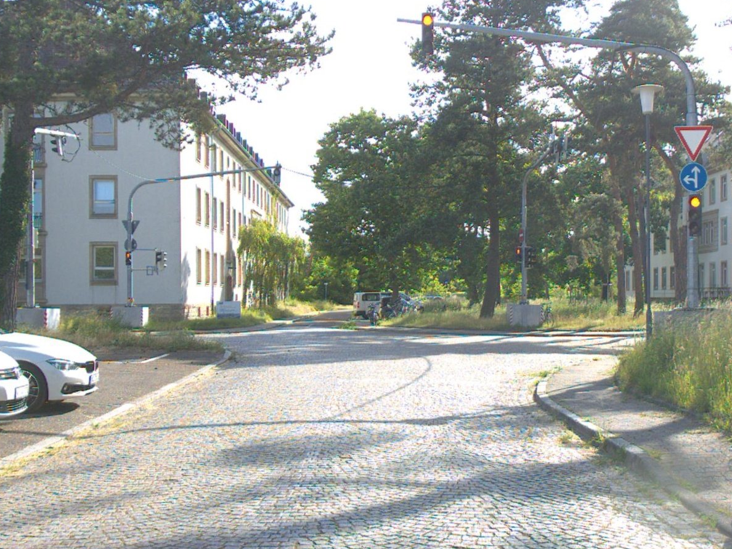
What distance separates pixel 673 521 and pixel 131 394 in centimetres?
1121

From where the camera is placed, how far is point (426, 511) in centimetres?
707

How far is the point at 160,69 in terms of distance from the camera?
80.7ft

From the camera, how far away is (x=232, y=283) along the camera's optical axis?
72974 mm

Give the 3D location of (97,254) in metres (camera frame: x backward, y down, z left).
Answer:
(-57.78, -1.08, 15.38)

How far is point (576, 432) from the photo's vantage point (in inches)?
448

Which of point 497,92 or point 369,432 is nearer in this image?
point 369,432

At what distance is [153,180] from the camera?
2155 inches

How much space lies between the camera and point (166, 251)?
179ft

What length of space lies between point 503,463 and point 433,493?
5.54 feet

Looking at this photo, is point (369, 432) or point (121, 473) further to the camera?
point (369, 432)

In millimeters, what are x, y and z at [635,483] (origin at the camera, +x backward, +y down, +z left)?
(-8463, 1713, -2324)

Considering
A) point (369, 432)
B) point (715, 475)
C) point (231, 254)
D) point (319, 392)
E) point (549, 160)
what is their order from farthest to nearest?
point (231, 254) > point (549, 160) > point (319, 392) > point (369, 432) > point (715, 475)

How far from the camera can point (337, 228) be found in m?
63.2

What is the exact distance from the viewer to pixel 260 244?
7348 cm

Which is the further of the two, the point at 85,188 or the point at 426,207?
the point at 85,188

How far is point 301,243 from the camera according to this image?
244ft

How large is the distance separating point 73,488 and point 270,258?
217 feet

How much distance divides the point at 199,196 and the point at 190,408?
47.7 m

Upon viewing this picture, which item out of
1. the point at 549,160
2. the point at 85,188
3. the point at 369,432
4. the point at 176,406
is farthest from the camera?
the point at 85,188

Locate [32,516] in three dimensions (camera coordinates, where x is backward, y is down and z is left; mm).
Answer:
(-7190, 1649, 2384)

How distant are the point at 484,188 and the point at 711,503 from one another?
41.6 metres

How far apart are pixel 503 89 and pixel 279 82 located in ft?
73.8
